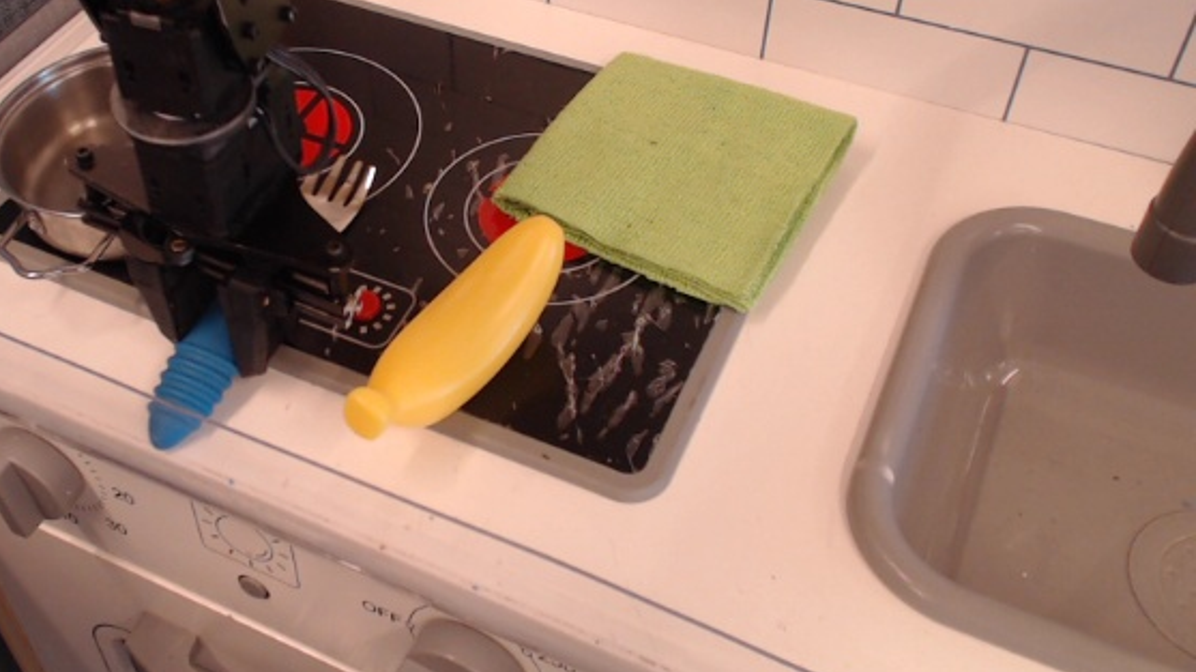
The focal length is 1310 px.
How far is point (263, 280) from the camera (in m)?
0.403
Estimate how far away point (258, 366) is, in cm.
42.8
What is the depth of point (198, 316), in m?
0.450
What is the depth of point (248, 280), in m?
0.403
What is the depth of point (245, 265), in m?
0.406
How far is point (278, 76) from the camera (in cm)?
39.1
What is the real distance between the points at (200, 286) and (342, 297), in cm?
6.7
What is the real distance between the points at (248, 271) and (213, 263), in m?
0.017
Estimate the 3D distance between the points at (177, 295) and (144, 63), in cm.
10.3
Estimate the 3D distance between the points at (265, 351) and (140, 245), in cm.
5.2
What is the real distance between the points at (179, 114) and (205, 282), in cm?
9.7
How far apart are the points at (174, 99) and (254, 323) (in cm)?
8.2
